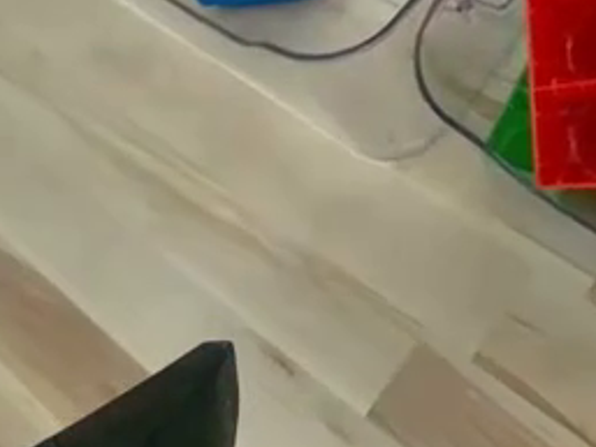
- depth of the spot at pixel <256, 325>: 33cm
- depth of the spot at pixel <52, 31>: 43cm
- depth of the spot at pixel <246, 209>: 36cm
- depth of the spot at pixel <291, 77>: 37cm
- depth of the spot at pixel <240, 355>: 33cm
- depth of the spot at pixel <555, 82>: 23cm
